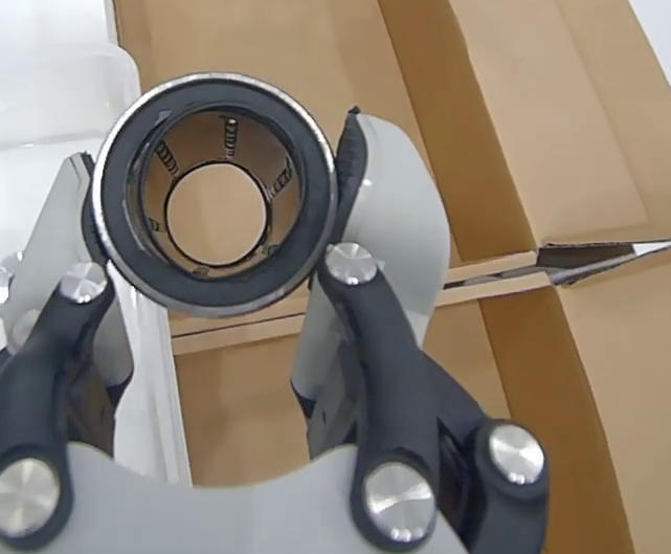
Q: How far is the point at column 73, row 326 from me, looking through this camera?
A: around 79 mm
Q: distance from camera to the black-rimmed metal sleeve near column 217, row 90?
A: around 100 mm
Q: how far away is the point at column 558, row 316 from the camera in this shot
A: around 312 mm
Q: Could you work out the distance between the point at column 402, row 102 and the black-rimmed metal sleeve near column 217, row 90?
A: around 291 mm
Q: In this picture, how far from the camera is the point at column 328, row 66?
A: around 352 mm
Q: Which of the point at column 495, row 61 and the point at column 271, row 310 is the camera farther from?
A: the point at column 495, row 61
